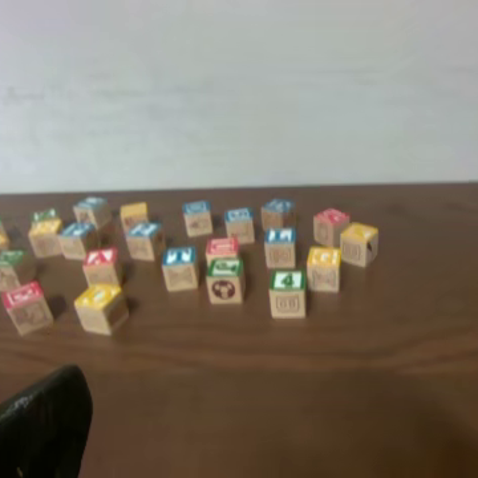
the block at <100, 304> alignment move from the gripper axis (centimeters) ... left: 16 / down: 13
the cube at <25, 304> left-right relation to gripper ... left
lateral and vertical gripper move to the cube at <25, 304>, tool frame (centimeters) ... left: 23 / down: 13
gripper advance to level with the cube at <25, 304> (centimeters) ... 24
